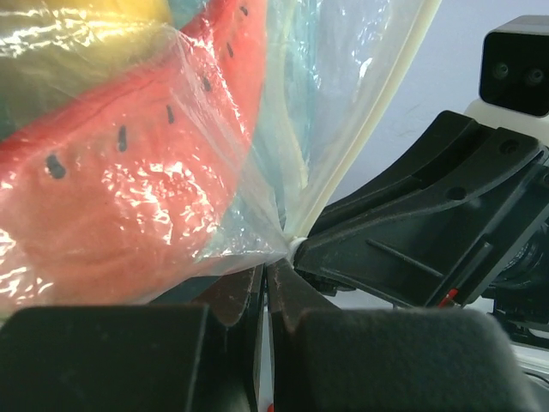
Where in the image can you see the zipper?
(369, 129)

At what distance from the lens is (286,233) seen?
145mm

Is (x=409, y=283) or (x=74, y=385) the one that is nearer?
(x=74, y=385)

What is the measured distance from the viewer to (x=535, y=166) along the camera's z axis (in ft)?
0.495

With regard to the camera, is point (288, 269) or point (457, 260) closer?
point (288, 269)

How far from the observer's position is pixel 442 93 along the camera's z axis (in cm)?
64.4

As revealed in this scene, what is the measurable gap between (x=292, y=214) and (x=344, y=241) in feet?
0.094

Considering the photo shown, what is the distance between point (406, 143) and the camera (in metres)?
0.689

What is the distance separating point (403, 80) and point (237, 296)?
701mm

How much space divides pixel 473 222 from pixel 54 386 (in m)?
0.179

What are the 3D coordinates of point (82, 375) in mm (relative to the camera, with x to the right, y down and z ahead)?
(-16, 15, 30)

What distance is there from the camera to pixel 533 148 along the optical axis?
0.148m

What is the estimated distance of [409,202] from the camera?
15.7cm

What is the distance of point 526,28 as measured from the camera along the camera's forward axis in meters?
0.166

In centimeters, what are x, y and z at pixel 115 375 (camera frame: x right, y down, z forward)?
(-1.4, 1.5, 3.0)

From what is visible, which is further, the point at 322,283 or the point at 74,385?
the point at 322,283

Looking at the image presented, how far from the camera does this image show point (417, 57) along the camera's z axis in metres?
0.647

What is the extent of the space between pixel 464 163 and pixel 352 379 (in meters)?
0.163
